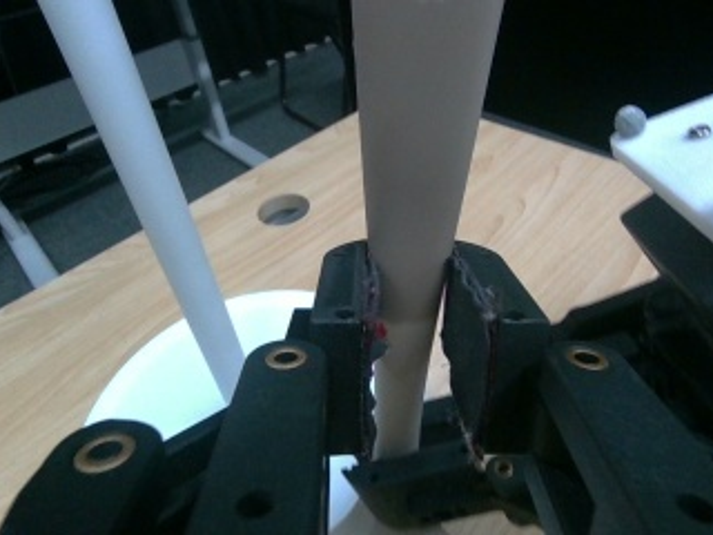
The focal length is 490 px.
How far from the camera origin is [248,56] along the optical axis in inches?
84.75

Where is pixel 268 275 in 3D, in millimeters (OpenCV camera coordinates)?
(-72, 6, 396)

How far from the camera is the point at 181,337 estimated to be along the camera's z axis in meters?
0.342

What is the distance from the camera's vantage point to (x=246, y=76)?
2.216 meters

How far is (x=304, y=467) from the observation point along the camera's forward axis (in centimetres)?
5.2

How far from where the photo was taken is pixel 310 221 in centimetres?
44.3

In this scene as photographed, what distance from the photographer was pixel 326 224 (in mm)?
436

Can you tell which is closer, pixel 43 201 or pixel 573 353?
pixel 573 353

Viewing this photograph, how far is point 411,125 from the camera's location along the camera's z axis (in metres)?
0.072

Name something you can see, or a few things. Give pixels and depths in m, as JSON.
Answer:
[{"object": "handle", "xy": [426, 134], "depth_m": 0.073}, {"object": "pole", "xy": [130, 168], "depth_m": 0.163}]

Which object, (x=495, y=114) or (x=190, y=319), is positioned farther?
(x=495, y=114)

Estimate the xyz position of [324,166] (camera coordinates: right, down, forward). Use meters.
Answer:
(-0.034, -0.107, 0.510)

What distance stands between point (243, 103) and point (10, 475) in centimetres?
193.6

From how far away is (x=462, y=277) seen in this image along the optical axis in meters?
0.089

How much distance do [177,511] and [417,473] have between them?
93mm

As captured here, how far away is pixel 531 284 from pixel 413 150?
30.8 centimetres

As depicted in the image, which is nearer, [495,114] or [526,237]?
[526,237]

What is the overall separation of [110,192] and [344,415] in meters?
1.770
